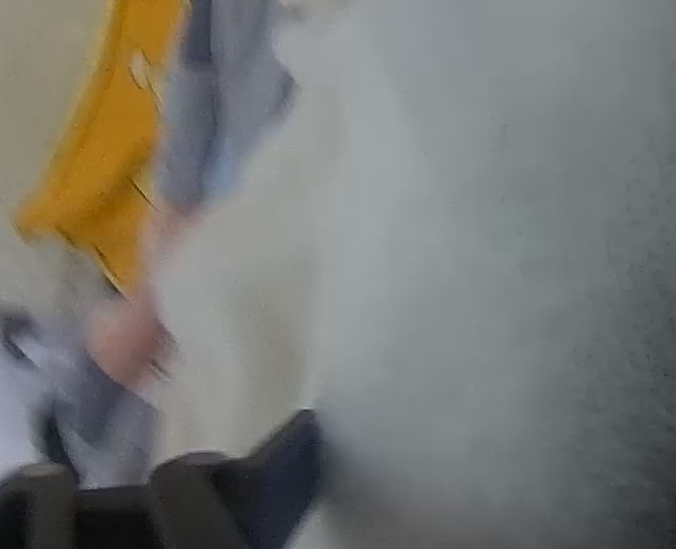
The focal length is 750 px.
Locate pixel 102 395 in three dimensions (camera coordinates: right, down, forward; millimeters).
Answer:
(-321, 161, 962)

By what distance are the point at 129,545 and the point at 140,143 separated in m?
1.04

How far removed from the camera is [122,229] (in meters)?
1.15

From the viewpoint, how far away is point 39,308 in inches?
57.72

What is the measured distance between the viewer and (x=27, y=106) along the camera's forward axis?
1241mm

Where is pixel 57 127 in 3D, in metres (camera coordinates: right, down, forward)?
(-0.516, -0.255, 1.266)

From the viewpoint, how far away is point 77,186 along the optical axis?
117.8cm

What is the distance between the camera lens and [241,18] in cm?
72.0

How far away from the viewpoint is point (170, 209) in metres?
0.88

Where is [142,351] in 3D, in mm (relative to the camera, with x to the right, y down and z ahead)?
(-251, 97, 924)

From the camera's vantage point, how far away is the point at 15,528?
83 millimetres

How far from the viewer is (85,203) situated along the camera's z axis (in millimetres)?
1168

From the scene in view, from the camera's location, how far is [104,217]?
3.834 ft
